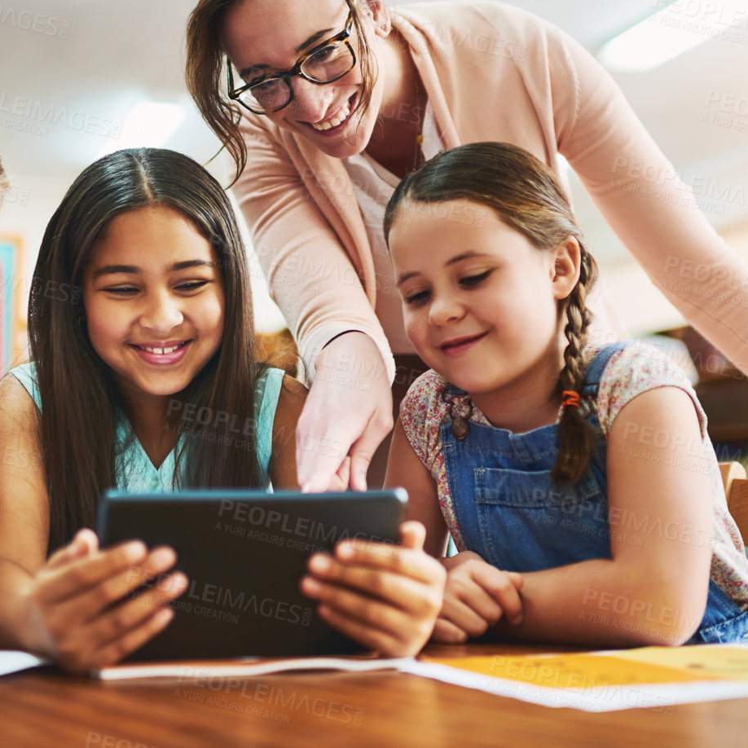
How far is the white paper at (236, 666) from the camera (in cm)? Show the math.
Endpoints: (96, 674), (414, 662)
Physical size ≈ 24.1 cm
Apparent size = √((414 - 96)² + (674 - 662)²) = 318 px
Focal length ≈ 990 px
Distance = focal length × physical size / apparent size = 990 × 24.1 / 318 = 75.0 cm
